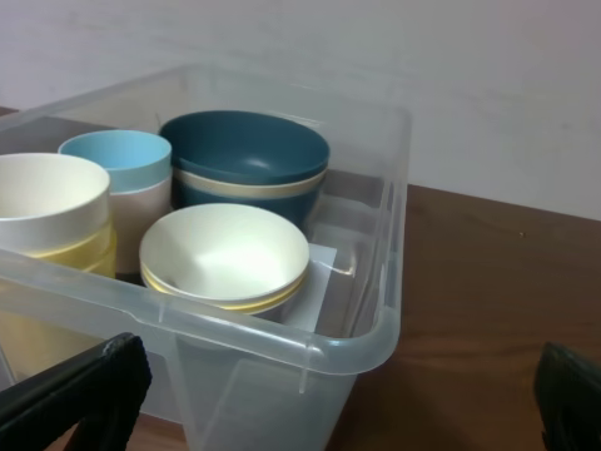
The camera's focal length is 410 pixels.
Query: Operator check: the light blue cup at (x=132, y=152) left or right of TCP?
Result: Left.
Query: Tell me how far into the scene the light blue cup at (x=132, y=152) sits, measured from the camera. In millimetres, please.
Result: 330 mm.
Query: move needed by the fingertips to reach the container at (x=254, y=376), gripper frame
In millimetres, please.
Result: 37 mm to the left, 68 mm down, 66 mm forward.
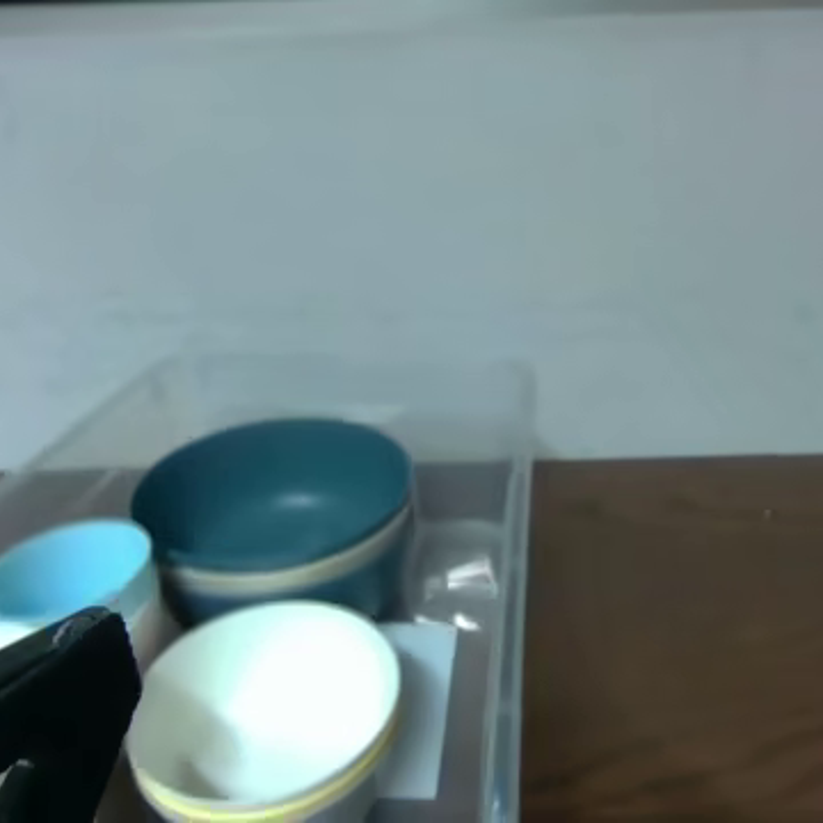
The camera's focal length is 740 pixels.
Query: Operator check: the light blue cup at (x=81, y=568) left or right of TCP?
Result: Left.
Query: Tell me how far into the scene the blue bowl at (x=280, y=490) sits, measured from the camera. In millimetres, please.
Result: 515 mm.
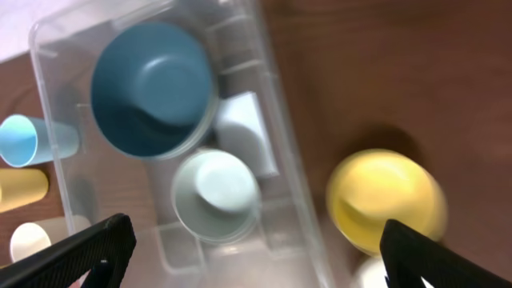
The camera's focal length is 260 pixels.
Query: Operator check: the container at (x=113, y=183) left or right of TCP?
Result: Left.
Query: Tell me how far into the scene the blue bowl at (x=154, y=97) sits, measured from the camera. In millimetres, please.
Result: 379 mm.
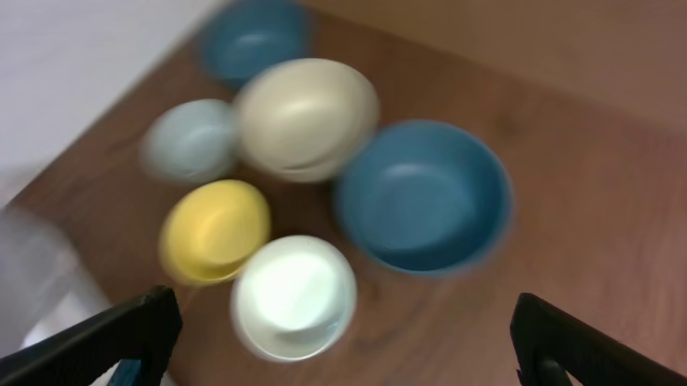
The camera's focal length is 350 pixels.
Query: Operator check: the blue bowl at (x=423, y=203) left or right of TCP?
Result: Right.
Query: Tell me how far into the scene the blue bowl at (x=423, y=203) sits, measured from the camera. In millimetres, please.
Result: 410 mm.
